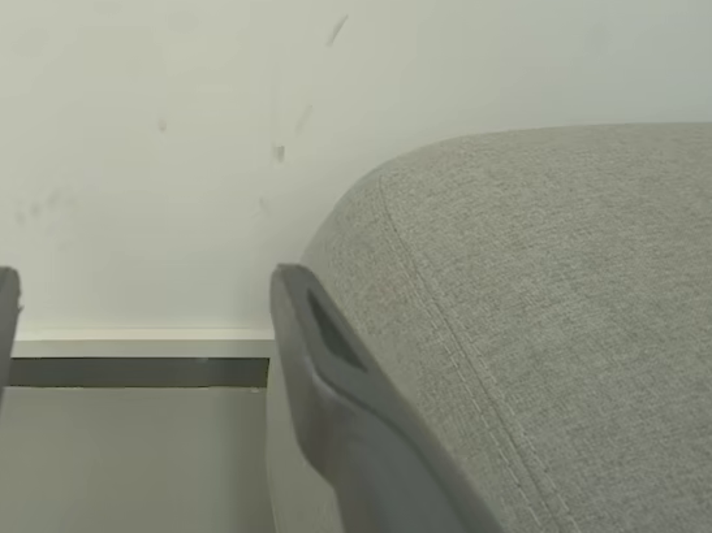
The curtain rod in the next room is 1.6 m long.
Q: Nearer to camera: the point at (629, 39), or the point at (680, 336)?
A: The point at (680, 336).
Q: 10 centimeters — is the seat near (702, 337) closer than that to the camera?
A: No.
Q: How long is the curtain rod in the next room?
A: 1.6 m
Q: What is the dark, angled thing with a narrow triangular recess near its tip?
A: It is one of the gripper's fingers.
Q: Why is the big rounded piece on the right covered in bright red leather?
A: It isn't red leather; it is covered in a grey woven-looking fabric.
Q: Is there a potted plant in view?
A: No, there is no potted plant in view.
